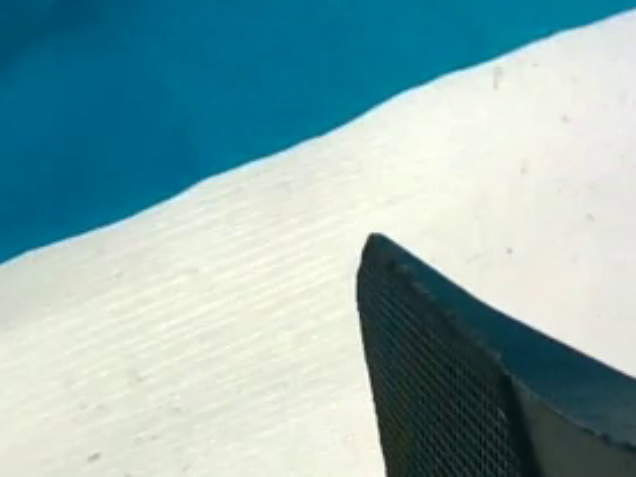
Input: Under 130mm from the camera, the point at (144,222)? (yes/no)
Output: no
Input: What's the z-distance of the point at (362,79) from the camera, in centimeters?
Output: 24.7cm
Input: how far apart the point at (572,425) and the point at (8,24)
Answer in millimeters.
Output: 158mm
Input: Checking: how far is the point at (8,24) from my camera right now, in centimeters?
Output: 19.2cm
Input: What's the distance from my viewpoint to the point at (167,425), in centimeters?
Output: 28.5cm
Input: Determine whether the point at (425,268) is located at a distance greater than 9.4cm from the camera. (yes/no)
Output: yes
